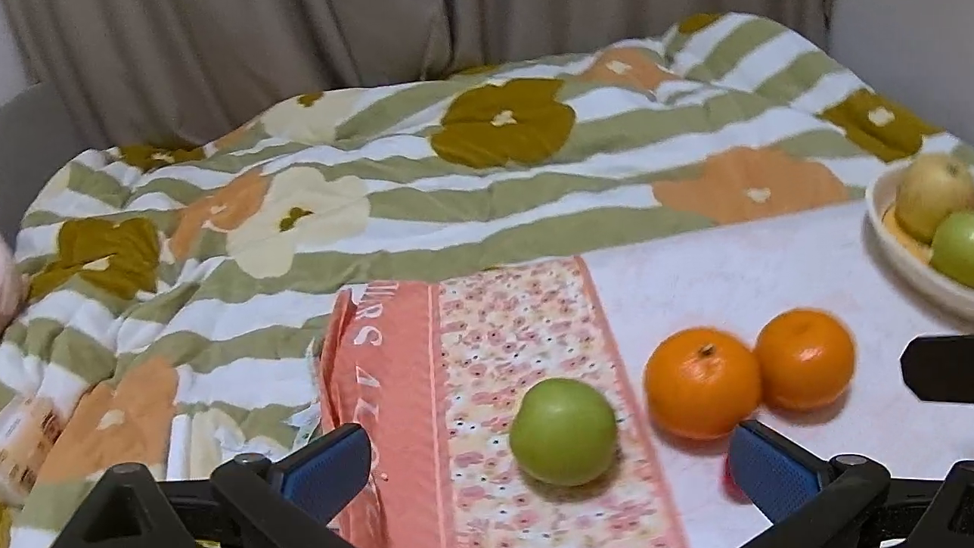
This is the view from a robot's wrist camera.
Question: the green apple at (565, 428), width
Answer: ~5.1 centimetres

